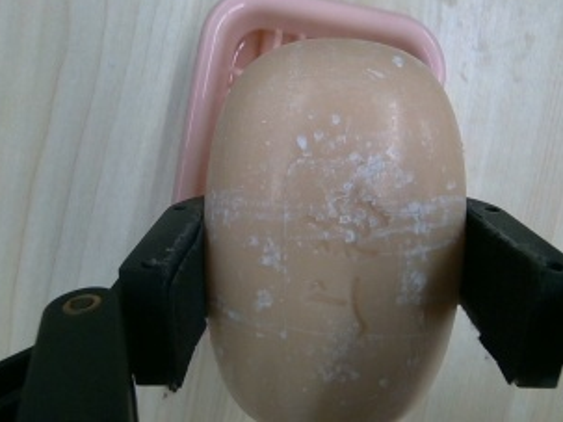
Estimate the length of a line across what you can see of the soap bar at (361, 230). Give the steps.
True span: about 5.2 cm
Edges: (207, 230), (463, 230)
Span in the image = 463 - 207 = 256 px
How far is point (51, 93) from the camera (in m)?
0.16
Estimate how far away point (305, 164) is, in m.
0.07
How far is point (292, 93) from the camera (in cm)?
7.5
